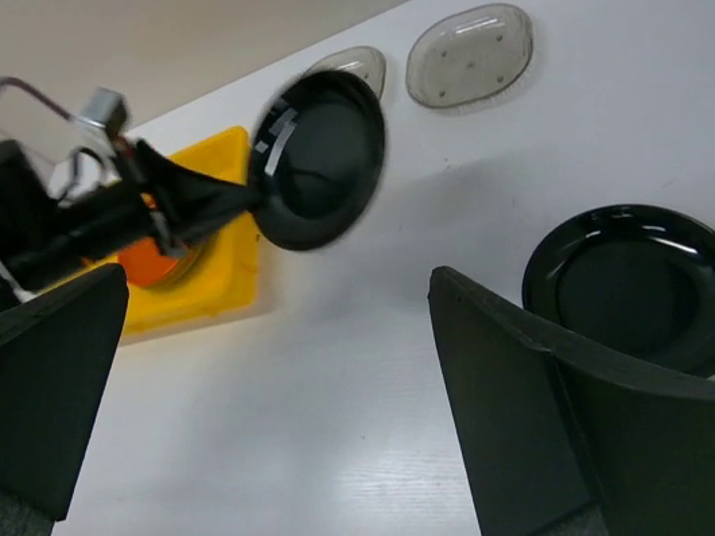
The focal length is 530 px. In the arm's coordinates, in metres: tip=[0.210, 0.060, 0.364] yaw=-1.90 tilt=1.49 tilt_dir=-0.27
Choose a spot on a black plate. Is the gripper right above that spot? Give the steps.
Black plate: pixel (318, 148)
Spot straight below the gripper: (552, 458)
Gap right in the picture ≈ -0.093 m
Gap up in the picture ≈ 0.220 m
Picture right, in the arm's axes = (cos(yaw), sin(yaw)) = (cos(-1.90), sin(-1.90)) = (-0.323, -0.946)
Picture up, in the arm's axes = (-sin(yaw), cos(yaw)) = (0.946, -0.323)
Move = gap right × picture right + gap up × picture up = -0.093 × (-0.323, -0.946) + 0.220 × (0.946, -0.323) = (0.238, 0.017) m
New position = tip + move = (0.210, 0.060) + (0.238, 0.017) = (0.448, 0.077) m
Distance to move = √(0.238² + 0.017²) = 0.239 m
Lined up (within 0.02 m)? 0.239 ≥ 0.02, so no
